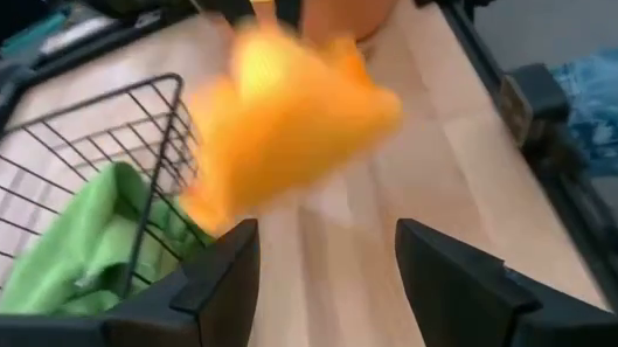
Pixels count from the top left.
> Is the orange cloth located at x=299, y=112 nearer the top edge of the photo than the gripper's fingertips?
Yes.
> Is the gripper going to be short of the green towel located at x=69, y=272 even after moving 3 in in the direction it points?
Yes.
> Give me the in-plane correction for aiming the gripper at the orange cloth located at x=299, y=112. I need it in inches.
Left: 0.3 in, up: 0.9 in.
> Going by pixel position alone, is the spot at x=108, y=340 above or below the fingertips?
Below.
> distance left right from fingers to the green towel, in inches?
Left: 6.9 in.
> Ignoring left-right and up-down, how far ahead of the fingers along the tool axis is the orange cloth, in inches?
3.3 in.
